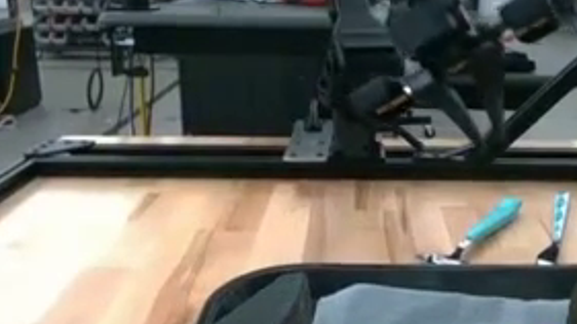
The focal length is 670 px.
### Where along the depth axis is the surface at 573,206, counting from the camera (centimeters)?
Around 69.1 centimeters.

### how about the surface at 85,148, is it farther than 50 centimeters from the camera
Yes

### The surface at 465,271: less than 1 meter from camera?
Yes

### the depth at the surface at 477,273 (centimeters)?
That's 50.4 centimeters.

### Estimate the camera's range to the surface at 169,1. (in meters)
Depth: 1.442 meters.

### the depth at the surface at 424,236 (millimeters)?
I'd estimate 636 millimeters.

